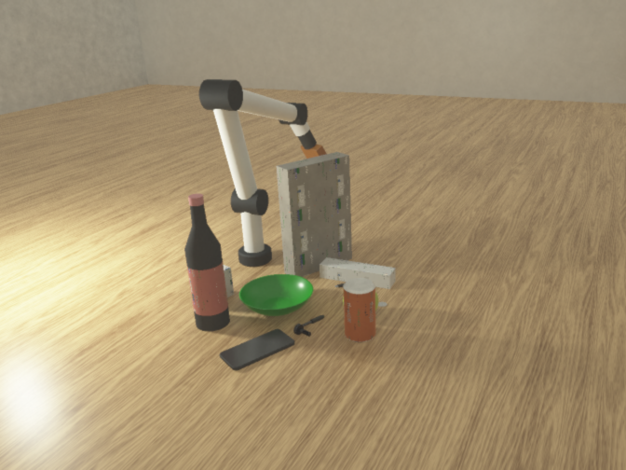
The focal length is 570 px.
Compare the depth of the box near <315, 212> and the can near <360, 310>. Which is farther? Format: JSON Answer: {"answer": "box"}
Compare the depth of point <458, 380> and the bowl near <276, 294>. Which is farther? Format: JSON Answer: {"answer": "bowl near <276, 294>"}
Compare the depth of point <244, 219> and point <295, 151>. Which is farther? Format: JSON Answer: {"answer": "point <295, 151>"}
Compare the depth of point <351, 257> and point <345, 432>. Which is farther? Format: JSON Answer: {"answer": "point <351, 257>"}
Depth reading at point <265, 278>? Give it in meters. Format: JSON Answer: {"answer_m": 1.39}
